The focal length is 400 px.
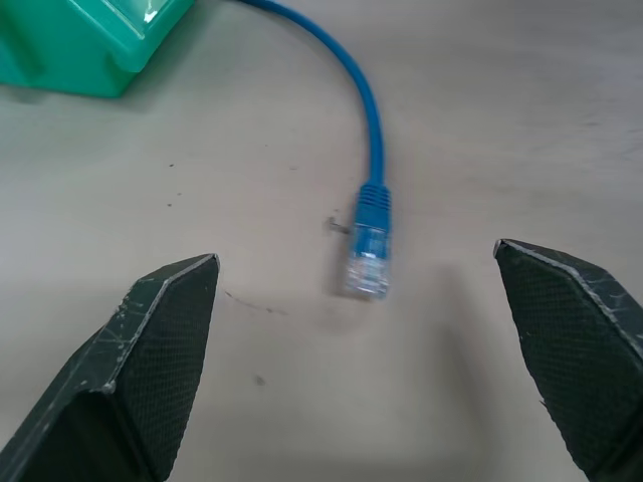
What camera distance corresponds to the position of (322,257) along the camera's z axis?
0.118 metres

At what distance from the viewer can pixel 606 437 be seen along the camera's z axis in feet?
0.200

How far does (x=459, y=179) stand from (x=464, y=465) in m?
0.084

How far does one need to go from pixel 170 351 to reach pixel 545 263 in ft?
0.240

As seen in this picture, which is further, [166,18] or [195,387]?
[166,18]

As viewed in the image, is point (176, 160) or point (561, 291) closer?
point (561, 291)

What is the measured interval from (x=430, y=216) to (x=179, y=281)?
0.078 metres

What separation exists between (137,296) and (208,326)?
0.030m

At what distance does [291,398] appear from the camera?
9.4cm

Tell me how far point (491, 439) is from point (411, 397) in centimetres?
1.9

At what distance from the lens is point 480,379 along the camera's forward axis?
0.317 ft

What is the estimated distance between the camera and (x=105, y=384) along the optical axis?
0.056m

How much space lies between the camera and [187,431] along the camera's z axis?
0.079m

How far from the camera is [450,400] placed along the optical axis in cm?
9.6

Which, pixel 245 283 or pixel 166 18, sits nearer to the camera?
pixel 245 283

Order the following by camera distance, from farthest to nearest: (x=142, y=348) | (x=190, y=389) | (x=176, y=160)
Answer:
1. (x=176, y=160)
2. (x=190, y=389)
3. (x=142, y=348)

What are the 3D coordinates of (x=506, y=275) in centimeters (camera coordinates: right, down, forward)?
(4.3, 0.8, 9.3)

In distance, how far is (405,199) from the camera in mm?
126

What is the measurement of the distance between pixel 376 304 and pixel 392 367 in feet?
0.056

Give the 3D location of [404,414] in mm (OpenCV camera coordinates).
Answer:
(19, 41, 95)

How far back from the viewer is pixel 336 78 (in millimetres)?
161

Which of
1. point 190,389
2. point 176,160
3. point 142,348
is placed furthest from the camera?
point 176,160

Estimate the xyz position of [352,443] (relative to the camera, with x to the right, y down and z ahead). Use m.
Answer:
(0.007, 0.046, 0.091)
